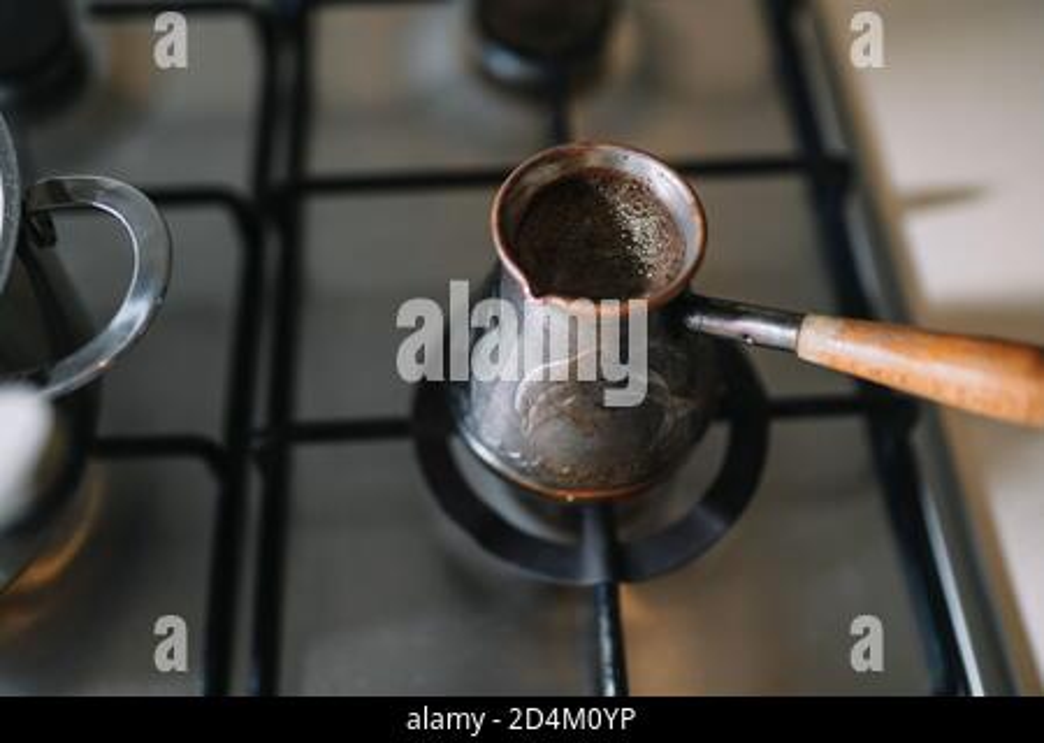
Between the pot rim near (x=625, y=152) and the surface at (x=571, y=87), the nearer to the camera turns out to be the pot rim near (x=625, y=152).
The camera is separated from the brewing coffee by 60.3 cm.
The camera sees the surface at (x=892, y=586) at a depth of 67.7 cm.
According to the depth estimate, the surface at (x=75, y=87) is 77.0 cm from the camera.
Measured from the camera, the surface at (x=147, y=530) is 68.1 cm away.
